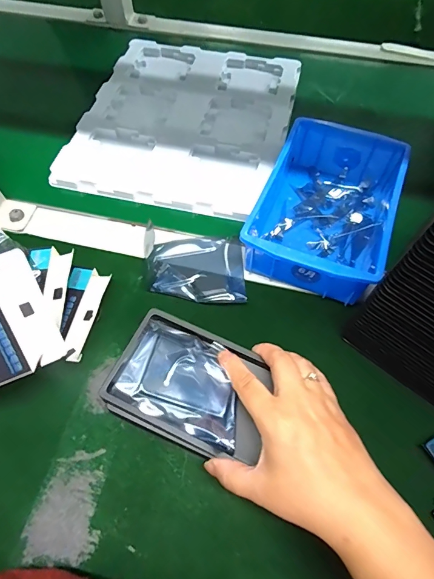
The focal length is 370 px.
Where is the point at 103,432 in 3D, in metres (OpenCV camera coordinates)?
(-0.100, 0.125, 0.320)

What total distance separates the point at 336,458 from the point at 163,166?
0.380 meters

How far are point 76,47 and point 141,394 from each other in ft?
2.084

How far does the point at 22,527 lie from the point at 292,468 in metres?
0.219

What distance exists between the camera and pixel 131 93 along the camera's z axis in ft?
1.795

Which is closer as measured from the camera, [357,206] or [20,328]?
[20,328]

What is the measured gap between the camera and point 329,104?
557 millimetres

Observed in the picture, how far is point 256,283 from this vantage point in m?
0.392

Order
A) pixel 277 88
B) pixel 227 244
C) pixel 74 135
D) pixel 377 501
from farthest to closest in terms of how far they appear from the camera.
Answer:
pixel 277 88
pixel 74 135
pixel 227 244
pixel 377 501

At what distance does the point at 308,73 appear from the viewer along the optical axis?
22.35 inches

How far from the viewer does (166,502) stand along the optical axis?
0.963ft

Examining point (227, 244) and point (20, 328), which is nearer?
point (20, 328)

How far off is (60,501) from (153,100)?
0.511 m

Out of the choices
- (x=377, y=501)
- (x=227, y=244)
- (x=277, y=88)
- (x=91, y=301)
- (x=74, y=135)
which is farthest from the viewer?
(x=277, y=88)

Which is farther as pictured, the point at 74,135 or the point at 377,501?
the point at 74,135

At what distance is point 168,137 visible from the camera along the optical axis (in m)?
0.491

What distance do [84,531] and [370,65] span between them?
0.711 meters

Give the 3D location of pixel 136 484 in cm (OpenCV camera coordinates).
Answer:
(-6.6, 16.0, 29.9)

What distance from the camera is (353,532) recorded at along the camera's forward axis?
21.1cm

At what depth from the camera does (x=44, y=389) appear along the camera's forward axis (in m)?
0.338

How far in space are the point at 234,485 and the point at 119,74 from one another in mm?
577

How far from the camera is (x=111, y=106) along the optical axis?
1.735ft

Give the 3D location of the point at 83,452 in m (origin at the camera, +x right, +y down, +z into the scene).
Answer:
(-0.113, 0.139, 0.311)
